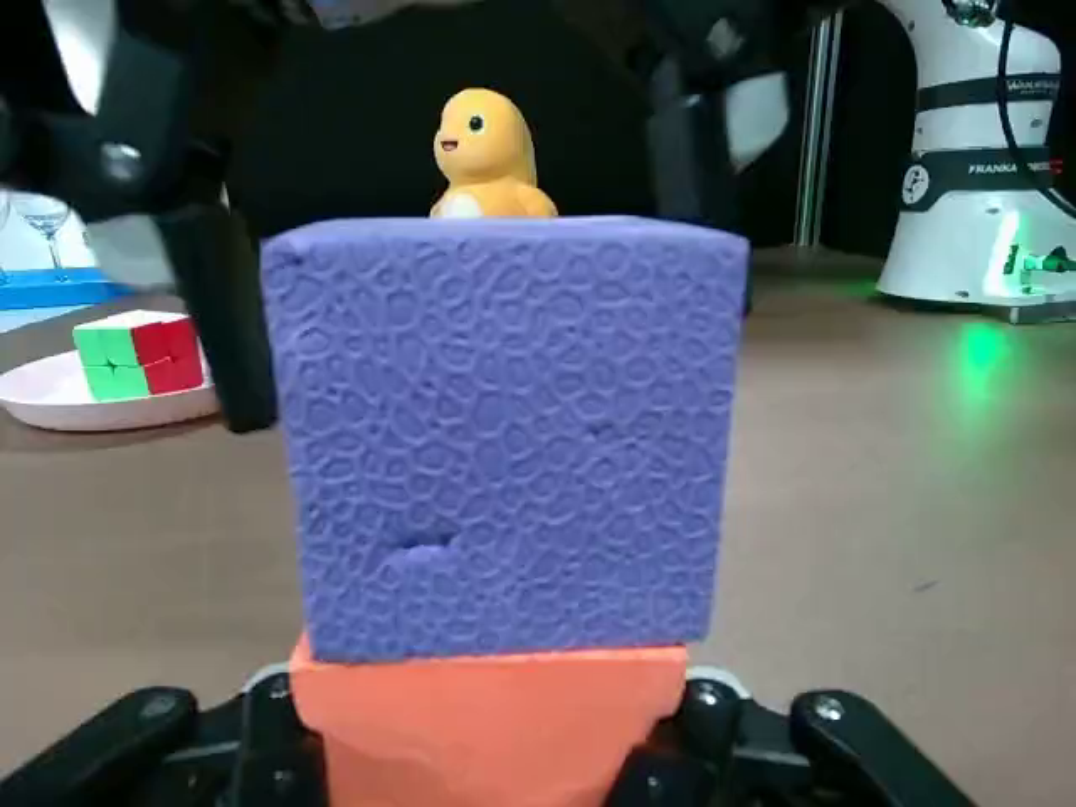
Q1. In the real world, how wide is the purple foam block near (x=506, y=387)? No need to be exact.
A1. Roughly 2 in

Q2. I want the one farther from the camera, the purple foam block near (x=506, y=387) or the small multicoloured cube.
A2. The small multicoloured cube

